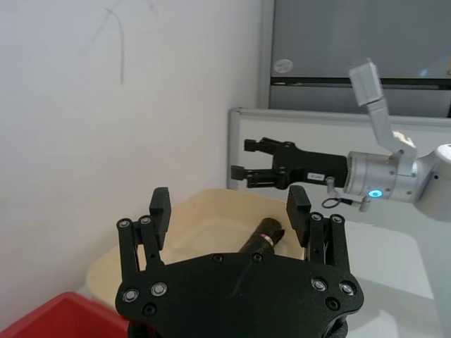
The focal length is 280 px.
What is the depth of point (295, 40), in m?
1.01
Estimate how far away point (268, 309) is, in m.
0.10
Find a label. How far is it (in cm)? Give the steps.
Pixel: (282, 66)
Edge pixels: (273, 66), (292, 66)
Size in the image = 292 − 273 = 19 px
Actual size ≈ 7.1 cm
Distance from the camera = focal length × actual size / size in the image = 280 × 7.1 / 19 = 104.6 cm
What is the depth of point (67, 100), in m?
0.38
